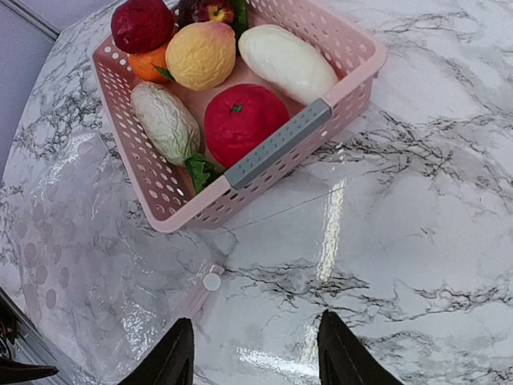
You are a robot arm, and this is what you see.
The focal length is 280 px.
<question>fingertips to the basket at x=275, y=152 under 50 millimeters?
A) No
B) Yes</question>
<answer>A)</answer>
<question>Could you work out the full three-part move from my fingertips to the food at x=276, y=55?
A) right by 23 millimeters, up by 96 millimeters and forward by 187 millimeters
B) left by 23 millimeters, down by 96 millimeters and forward by 187 millimeters
C) right by 23 millimeters, down by 96 millimeters and forward by 187 millimeters
D) left by 23 millimeters, up by 96 millimeters and forward by 187 millimeters</question>
<answer>A)</answer>
